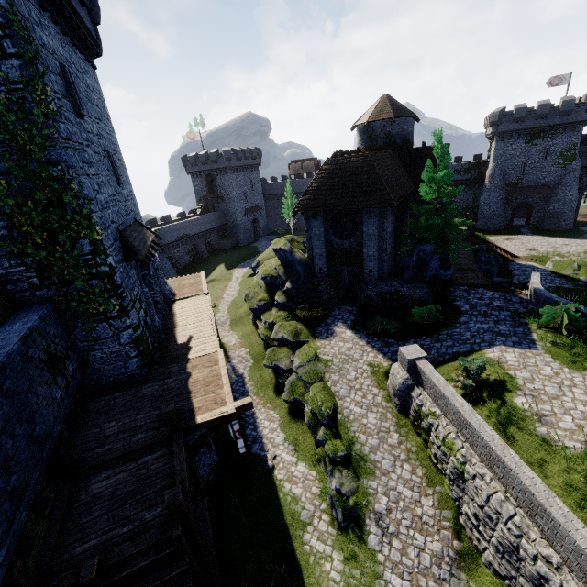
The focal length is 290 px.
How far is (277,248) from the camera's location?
929 inches

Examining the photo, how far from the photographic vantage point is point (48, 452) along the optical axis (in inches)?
309

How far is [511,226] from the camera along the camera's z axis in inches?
1870

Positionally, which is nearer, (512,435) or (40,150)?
(40,150)

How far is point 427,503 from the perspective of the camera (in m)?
11.5

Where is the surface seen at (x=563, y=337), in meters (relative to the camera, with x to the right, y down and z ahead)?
(12.88, 2.08, 13.99)

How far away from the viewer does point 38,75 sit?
8.43m

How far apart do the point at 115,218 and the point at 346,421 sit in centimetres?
1419

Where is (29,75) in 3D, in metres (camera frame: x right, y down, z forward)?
(-7.42, -6.13, 8.26)

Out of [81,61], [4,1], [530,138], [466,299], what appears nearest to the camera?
[4,1]

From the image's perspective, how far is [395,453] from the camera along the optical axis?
43.2 feet

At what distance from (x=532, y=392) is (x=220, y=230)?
53988 millimetres

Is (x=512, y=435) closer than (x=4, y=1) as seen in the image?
No

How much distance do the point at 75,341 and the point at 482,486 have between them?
49.8 feet

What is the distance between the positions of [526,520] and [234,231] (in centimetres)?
5574

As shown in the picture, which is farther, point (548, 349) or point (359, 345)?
point (359, 345)

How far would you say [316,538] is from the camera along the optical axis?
11.5 metres

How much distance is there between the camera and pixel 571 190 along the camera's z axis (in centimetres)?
4200

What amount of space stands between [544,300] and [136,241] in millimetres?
21907

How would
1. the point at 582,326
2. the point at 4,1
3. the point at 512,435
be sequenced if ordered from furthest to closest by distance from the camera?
the point at 582,326, the point at 512,435, the point at 4,1

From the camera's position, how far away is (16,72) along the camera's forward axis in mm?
8109

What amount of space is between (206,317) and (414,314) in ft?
43.5

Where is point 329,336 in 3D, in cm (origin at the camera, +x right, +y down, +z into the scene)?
(246, 290, 1994)
